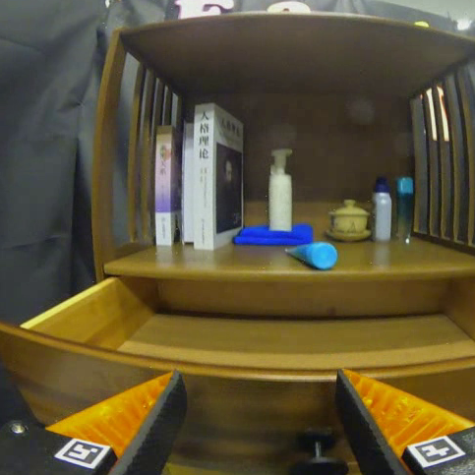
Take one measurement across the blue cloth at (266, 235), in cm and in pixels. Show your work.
True size: about 13.6 cm
Edges: (237, 235), (313, 235)
Apparent size = 313 - 237 = 76 px
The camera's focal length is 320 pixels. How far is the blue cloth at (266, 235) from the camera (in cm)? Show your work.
Distance = focal length * true size / apparent size = 320 * 13.6 / 76 = 57.3 cm
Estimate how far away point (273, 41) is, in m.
0.417
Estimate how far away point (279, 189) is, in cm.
61.1
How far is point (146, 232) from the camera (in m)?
0.529
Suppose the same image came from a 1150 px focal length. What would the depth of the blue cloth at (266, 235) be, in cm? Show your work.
Distance = focal length * true size / apparent size = 1150 * 13.6 / 76 = 205.8 cm
